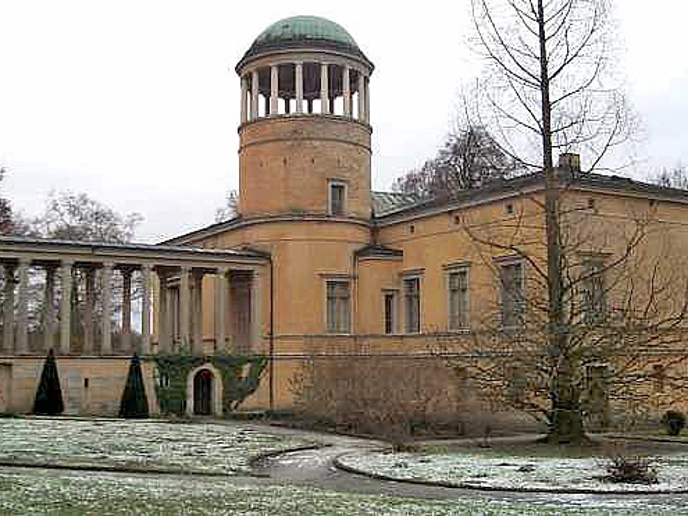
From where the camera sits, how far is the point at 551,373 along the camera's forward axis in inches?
991

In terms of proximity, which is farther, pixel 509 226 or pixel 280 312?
pixel 280 312

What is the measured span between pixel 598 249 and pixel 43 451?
64.4 ft

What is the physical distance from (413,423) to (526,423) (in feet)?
16.5

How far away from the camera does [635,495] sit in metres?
17.1

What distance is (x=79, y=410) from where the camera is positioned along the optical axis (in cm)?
3770

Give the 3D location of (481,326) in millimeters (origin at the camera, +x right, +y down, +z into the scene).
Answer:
(4478, 2216, 32650)

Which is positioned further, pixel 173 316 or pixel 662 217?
pixel 173 316

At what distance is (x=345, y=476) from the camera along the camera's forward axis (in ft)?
67.6

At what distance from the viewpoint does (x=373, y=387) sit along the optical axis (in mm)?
31952

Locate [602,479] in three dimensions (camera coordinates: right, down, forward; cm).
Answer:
(488, 417, 1893)

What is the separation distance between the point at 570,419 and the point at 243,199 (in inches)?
868

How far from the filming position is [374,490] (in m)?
18.2

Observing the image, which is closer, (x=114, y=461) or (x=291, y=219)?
(x=114, y=461)

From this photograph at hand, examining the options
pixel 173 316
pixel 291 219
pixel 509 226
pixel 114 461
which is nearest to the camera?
pixel 114 461

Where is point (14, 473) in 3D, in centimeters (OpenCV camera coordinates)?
(-604, 395, 1841)

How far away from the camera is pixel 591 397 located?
83.6ft

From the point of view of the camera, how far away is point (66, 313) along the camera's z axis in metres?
39.2

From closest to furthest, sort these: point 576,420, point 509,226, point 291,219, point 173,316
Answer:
point 576,420
point 509,226
point 291,219
point 173,316

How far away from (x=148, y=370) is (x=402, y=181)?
31270mm

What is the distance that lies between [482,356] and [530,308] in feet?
6.21

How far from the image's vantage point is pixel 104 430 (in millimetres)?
28650

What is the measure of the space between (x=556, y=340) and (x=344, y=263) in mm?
18142
